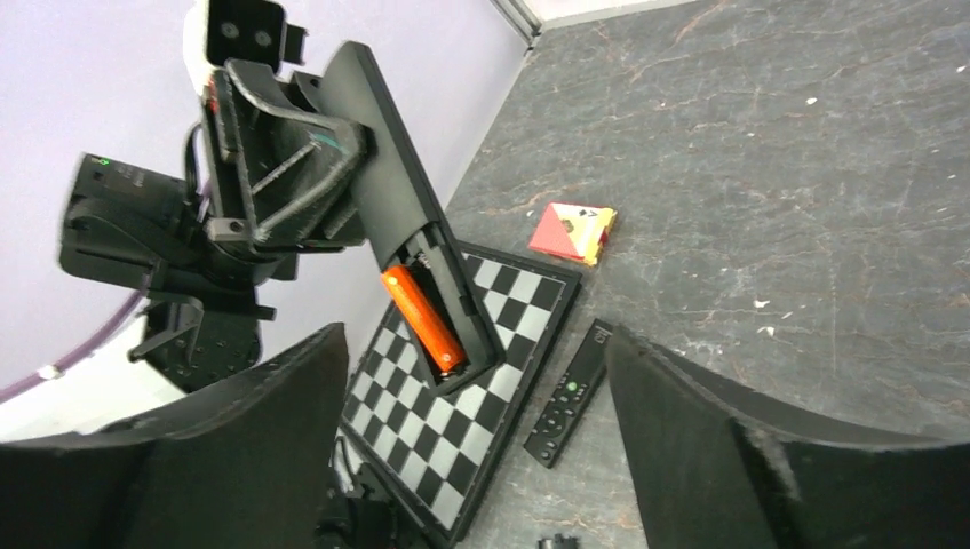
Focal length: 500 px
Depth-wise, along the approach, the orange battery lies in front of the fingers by 16 mm.
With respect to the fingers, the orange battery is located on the left.
